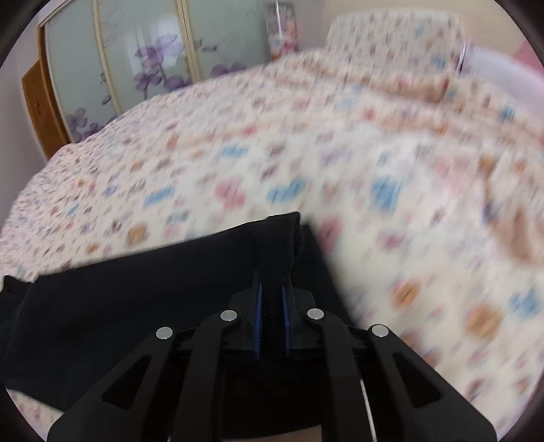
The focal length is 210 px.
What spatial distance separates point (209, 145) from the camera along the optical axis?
1.080 feet

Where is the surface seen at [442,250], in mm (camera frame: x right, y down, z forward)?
(139, 24, 128)

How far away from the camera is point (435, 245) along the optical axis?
0.133m

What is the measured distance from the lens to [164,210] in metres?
0.228

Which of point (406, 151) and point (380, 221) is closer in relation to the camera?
point (380, 221)

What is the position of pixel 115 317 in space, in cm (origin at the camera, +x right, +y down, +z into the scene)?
(-13.7, 8.4, 13.2)

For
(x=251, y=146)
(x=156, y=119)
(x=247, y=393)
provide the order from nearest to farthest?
(x=247, y=393)
(x=251, y=146)
(x=156, y=119)

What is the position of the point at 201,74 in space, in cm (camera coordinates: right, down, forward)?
(-64.8, -135.4, 151.6)

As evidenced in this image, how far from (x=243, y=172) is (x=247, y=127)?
0.142 meters

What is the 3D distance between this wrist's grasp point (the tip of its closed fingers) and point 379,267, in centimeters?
7.8

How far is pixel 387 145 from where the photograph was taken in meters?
0.236

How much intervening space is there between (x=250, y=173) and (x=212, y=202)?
0.062m

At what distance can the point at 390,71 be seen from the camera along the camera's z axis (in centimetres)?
43.0

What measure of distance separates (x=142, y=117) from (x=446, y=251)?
3.468 ft

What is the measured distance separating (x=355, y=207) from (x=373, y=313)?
0.311ft

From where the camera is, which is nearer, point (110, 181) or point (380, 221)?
point (380, 221)

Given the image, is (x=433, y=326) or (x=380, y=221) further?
(x=380, y=221)

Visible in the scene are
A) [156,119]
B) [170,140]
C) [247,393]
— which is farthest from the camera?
[156,119]

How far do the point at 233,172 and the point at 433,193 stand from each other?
0.236 meters

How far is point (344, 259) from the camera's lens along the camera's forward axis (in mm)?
147

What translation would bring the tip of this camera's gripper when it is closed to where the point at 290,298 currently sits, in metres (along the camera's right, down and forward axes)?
(0.007, -0.003, -0.042)

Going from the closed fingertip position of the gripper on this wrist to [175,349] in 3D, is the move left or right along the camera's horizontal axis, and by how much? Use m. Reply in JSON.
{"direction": "left", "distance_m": 0.035}

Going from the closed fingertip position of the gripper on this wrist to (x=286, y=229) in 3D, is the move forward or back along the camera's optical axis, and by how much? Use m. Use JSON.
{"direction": "forward", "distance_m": 0.023}

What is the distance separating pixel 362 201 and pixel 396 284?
0.084 m

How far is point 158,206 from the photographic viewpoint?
0.236 m

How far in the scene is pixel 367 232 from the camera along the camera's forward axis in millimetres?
158

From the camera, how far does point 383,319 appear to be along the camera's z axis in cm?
11.2
